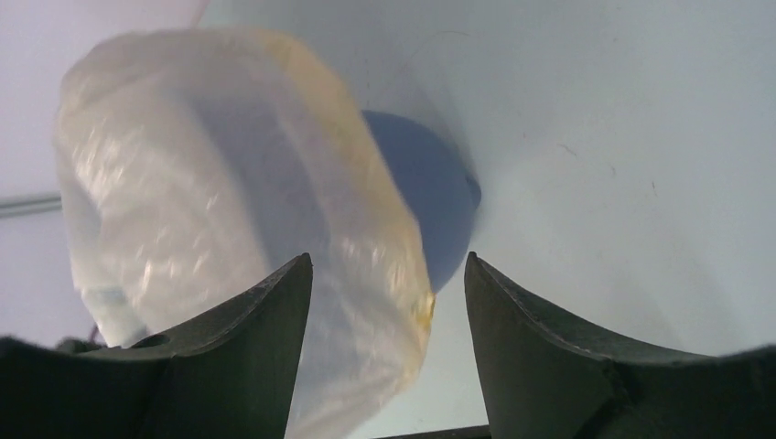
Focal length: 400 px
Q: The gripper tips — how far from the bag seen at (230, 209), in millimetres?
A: 84
